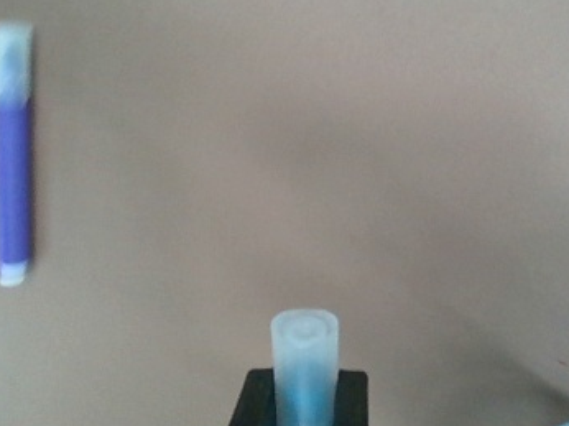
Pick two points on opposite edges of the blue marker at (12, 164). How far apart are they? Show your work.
Real span ~ 13.9 cm
Edge pixels: (12, 22), (12, 285)
Span in pixels = 285 - 22 = 263 px
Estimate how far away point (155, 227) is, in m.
0.330
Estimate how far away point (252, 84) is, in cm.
30.2
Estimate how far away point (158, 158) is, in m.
0.318
